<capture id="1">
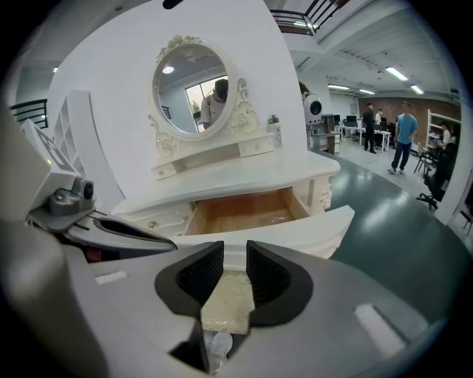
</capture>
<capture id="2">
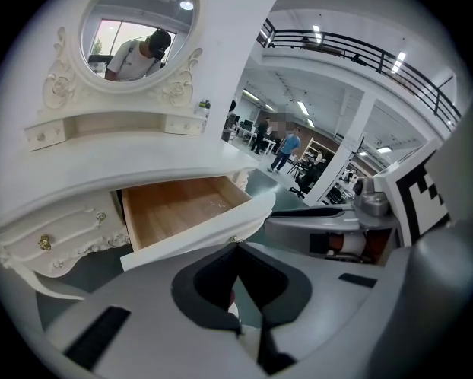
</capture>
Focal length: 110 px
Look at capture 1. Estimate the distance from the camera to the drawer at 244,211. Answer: 393 millimetres
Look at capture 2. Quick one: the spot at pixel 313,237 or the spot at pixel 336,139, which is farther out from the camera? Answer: the spot at pixel 336,139
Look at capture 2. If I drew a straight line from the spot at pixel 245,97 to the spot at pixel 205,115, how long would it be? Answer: 5515 millimetres
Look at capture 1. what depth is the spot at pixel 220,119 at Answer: 557 millimetres
